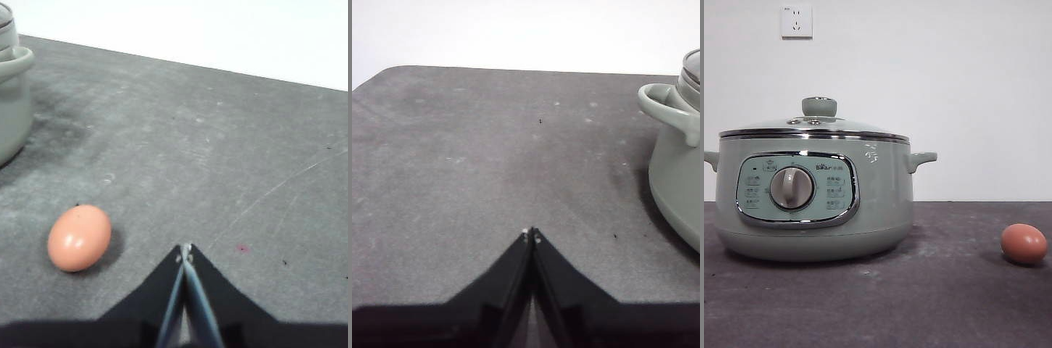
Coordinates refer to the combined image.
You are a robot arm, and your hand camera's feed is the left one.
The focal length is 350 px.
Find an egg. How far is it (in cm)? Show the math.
Location: (80, 237)
Endpoints: (59, 268), (99, 209)
Apparent size = √((99 − 59)² + (268 − 209)²) = 71 px
Physical size ≈ 5.3 cm
Distance = focal length × physical size ÷ apparent size = 350 × 5.3 ÷ 71 = 26.1 cm
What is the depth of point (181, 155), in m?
0.43
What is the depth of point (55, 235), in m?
0.25
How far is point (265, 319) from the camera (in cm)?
8.1
